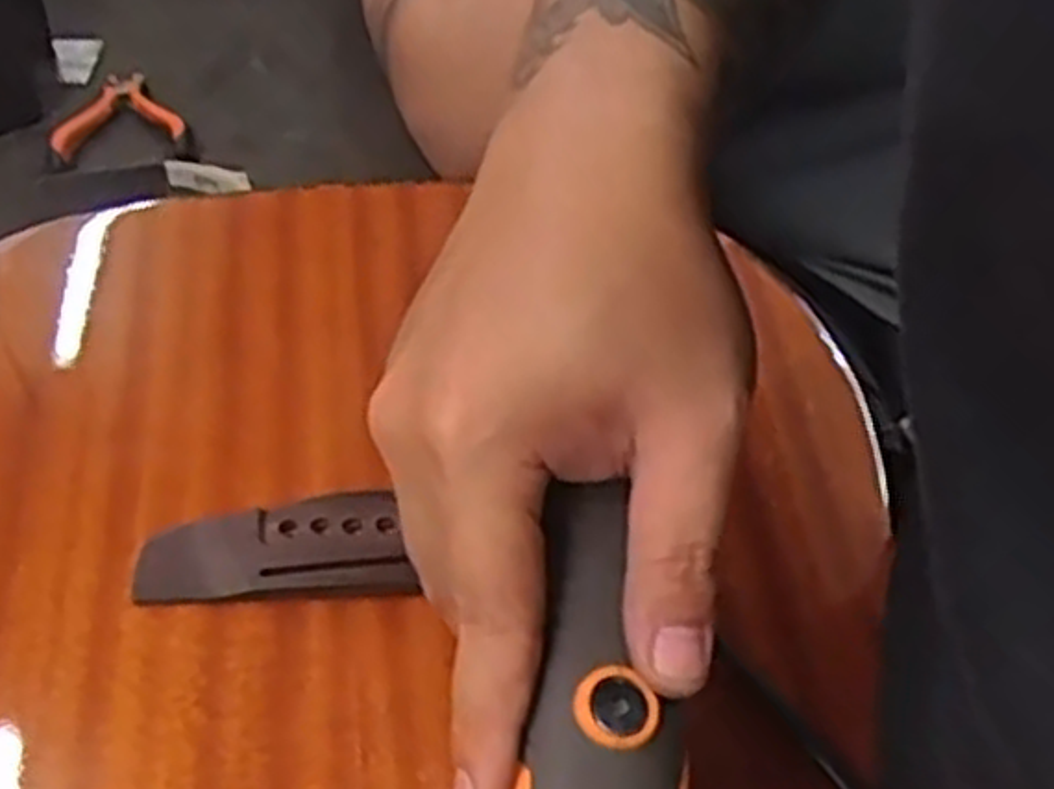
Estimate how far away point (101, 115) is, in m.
0.710
